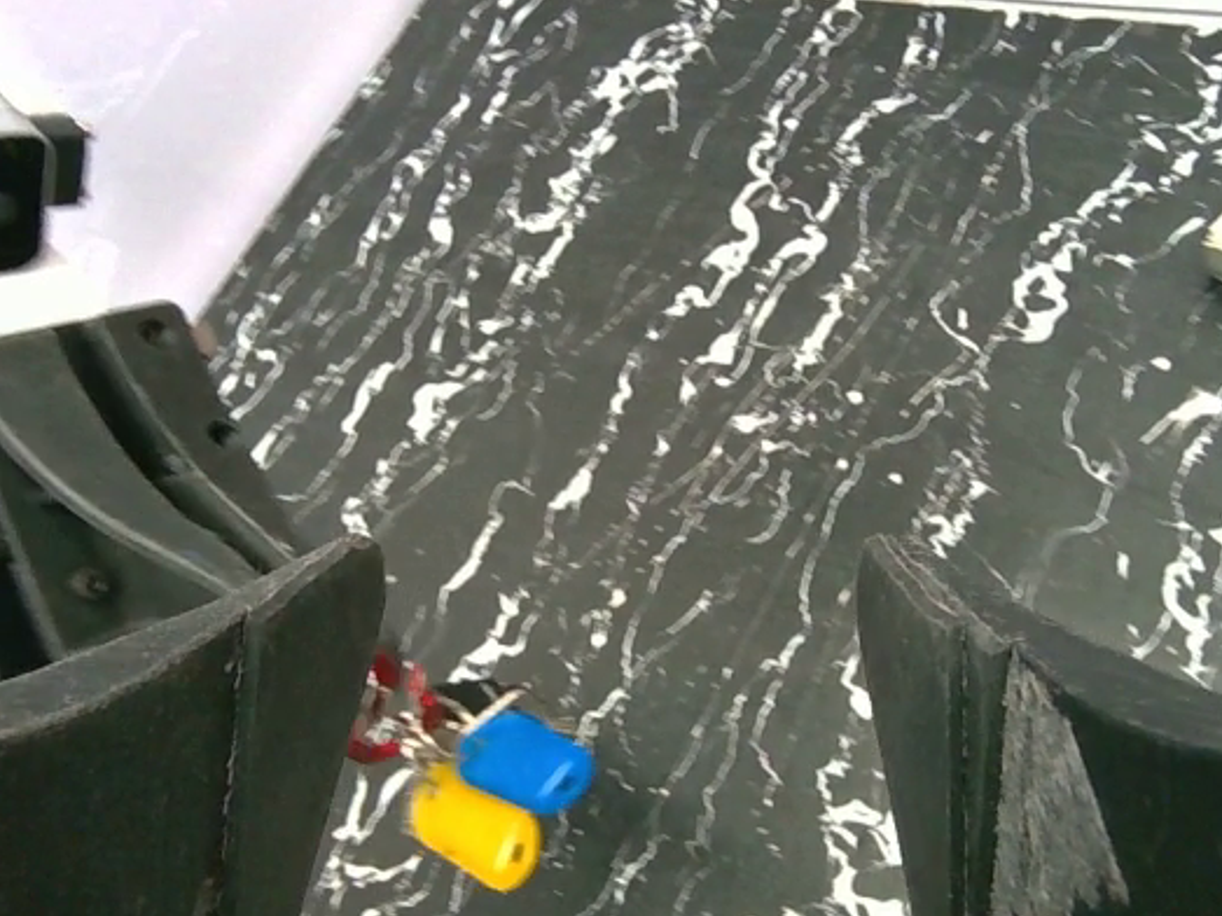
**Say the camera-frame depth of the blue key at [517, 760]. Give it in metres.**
approx. 0.229 metres

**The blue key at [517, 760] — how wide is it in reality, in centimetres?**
approx. 2.2 centimetres

